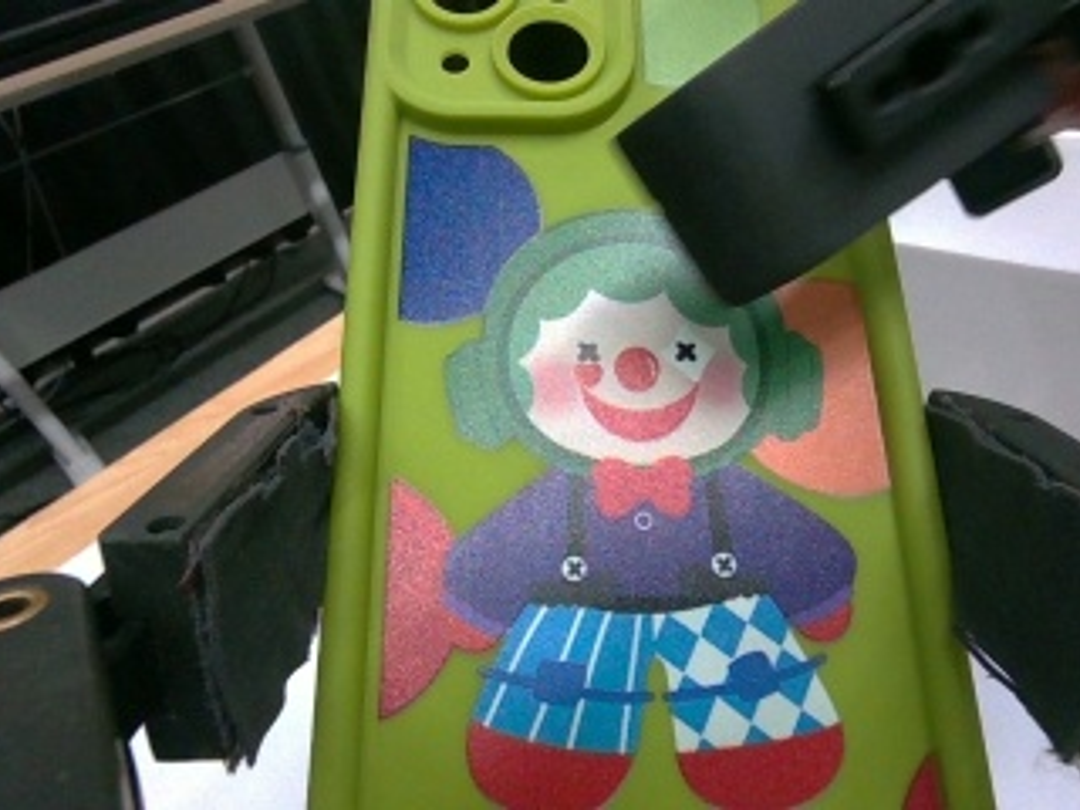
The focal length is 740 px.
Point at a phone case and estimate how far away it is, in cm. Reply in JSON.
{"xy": [636, 619], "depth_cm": 7.9}
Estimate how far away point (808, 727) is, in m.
0.08
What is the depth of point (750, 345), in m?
0.09
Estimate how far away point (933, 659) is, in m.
0.08
